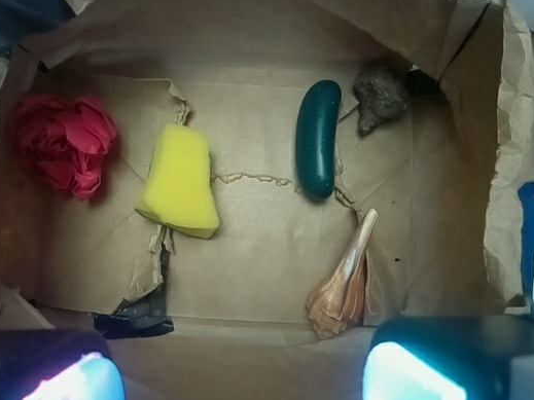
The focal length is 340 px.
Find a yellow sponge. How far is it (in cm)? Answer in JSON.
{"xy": [178, 198], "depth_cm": 18.4}
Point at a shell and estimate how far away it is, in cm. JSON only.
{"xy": [335, 302], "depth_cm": 19.7}
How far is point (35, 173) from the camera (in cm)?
19.9
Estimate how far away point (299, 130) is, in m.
0.21
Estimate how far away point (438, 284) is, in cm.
20.2
